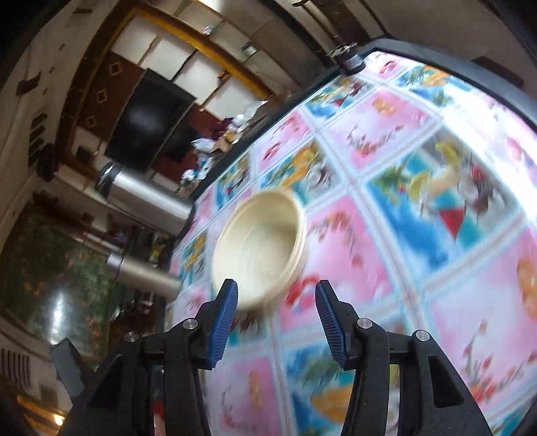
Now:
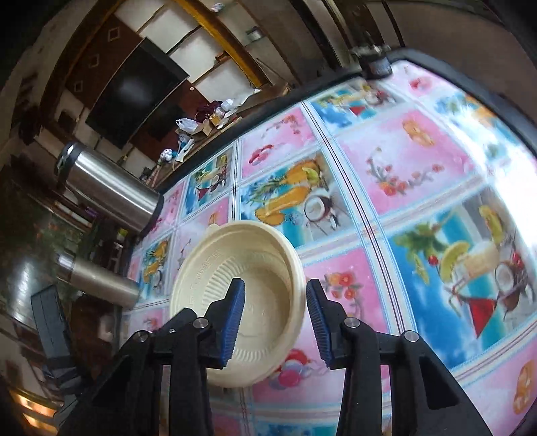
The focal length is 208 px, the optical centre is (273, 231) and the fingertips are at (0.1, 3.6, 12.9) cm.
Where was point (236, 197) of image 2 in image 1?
[257, 185]
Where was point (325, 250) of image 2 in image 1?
[323, 202]
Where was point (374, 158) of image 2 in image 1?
[353, 134]
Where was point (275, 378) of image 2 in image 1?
[297, 303]
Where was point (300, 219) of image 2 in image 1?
[304, 187]
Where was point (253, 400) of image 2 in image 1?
[281, 330]
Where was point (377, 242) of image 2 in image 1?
[358, 187]
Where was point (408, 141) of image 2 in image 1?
[376, 115]
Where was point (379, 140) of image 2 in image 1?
[356, 120]
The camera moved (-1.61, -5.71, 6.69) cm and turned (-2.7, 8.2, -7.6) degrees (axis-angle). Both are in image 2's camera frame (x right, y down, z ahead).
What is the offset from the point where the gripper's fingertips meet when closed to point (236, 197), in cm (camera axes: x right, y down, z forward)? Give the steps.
In image 1: (257, 185)
Lens distortion: small
With the camera's turn undone = (257, 185) rotated by (2.7, -8.2, 7.6) degrees = (233, 170)
Disparity in y = 170 - 197 = -27 px
Pixels from centre = 170 - 231 = -61 px
Depth = (focal length * move down - pixels from centre * move ahead) / disparity = (208 * (-5.71) - (-61) * 6.69) / (-27) = (-1187.68 - (-408.09)) / (-27) = -779.59 / (-27) = 28.9 cm
Right of the camera: about -5.3 cm
Down from the camera: about -4.9 cm
Offset = (right, down, depth) - fingertips = (-5.3, -4.9, 28.9) - (0.1, 3.6, 12.9) = (-5.4, -8.5, 16.0) cm
Between the fingers? no
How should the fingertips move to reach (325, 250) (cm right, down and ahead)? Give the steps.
In image 1: (323, 202)
Lens distortion: small
With the camera's turn undone = (323, 202) rotated by (2.7, -8.2, 7.6) degrees = (297, 198)
Disparity in y = 198 - 250 = -52 px
Pixels from centre = 198 - 231 = -33 px
Depth = (focal length * move down - pixels from centre * move ahead) / disparity = (208 * (-5.71) - (-33) * 6.69) / (-52) = (-1187.68 - (-220.77)) / (-52) = -966.91 / (-52) = 18.6 cm
Right of the camera: about 4.8 cm
Down from the camera: about 1.7 cm
Offset = (right, down, depth) - fingertips = (4.8, 1.7, 18.6) - (0.1, 3.6, 12.9) = (4.7, -1.9, 5.7) cm
Between the fingers? no
